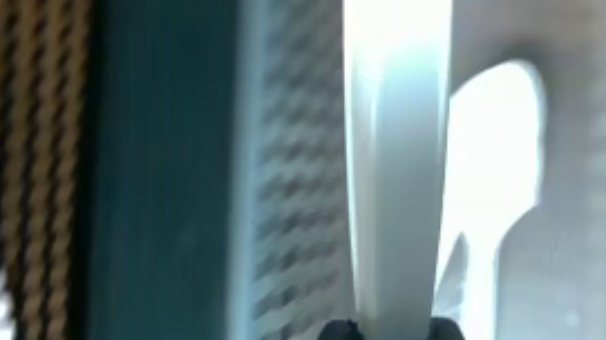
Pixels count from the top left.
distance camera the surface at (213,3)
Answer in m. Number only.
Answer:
0.340
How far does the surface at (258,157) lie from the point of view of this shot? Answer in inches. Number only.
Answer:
9.8
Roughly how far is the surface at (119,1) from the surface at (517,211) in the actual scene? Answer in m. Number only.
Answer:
0.212
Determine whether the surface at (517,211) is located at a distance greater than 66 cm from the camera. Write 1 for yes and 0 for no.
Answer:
0
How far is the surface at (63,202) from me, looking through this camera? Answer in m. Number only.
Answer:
0.348
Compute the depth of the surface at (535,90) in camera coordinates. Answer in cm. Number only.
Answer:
28.8
